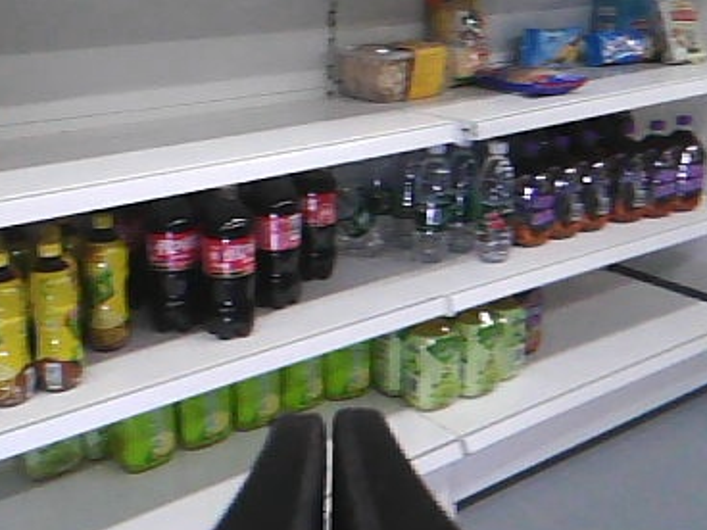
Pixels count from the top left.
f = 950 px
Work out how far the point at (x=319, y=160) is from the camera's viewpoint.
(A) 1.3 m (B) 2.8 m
(A) 1.3 m
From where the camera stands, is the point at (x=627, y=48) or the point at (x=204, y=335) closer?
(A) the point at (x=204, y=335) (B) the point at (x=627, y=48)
(A) the point at (x=204, y=335)
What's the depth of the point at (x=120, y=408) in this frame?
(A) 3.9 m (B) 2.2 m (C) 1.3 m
(C) 1.3 m
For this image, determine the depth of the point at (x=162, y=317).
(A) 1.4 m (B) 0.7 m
(A) 1.4 m
